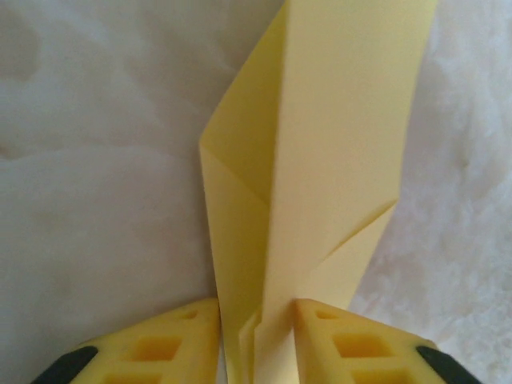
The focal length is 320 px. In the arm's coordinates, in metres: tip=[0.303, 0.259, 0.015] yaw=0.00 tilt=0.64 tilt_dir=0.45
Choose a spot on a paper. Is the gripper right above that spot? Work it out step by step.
Paper: pixel (302, 139)
Going straight down, the gripper lands at: (258, 314)
Offset right in the image ≈ 0.019 m
Offset up in the image ≈ 0.051 m
Image right, in the arm's axes = (cos(yaw), sin(yaw)) = (cos(0.00), sin(0.00)) = (1.000, 0.000)
Image up, in the arm's axes = (-sin(yaw), cos(yaw)) = (0.000, 1.000)
Move = offset right × image right + offset up × image up = 0.019 × (1.000, 0.000) + 0.051 × (0.000, 1.000) = (0.019, 0.051) m
Goal = tip + move = (0.303, 0.259) + (0.019, 0.051) = (0.322, 0.310) m
Length of the move = √(0.019² + 0.051²) = 0.054 m
Lined up (within 0.02 m)? 0.054 ≥ 0.02, so no
